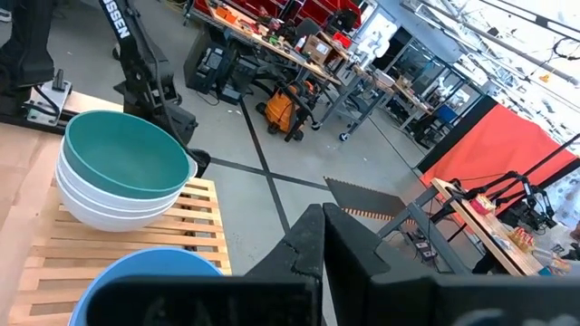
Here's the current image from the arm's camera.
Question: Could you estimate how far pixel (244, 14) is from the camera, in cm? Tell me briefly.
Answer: The estimated depth of pixel (244, 14) from the camera is 309.0 centimeters.

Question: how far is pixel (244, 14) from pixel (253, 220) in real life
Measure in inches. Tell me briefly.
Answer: The 3D distance between pixel (253, 220) and pixel (244, 14) comes to 88.4 inches.

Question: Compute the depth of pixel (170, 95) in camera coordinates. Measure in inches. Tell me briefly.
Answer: Seen from the camera, pixel (170, 95) lies at a depth of 21.3 inches.

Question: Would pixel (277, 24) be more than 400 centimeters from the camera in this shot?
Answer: no

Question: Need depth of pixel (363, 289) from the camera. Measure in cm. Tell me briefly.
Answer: The camera is separated from pixel (363, 289) by 6.1 centimeters.

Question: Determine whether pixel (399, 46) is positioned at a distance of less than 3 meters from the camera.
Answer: no

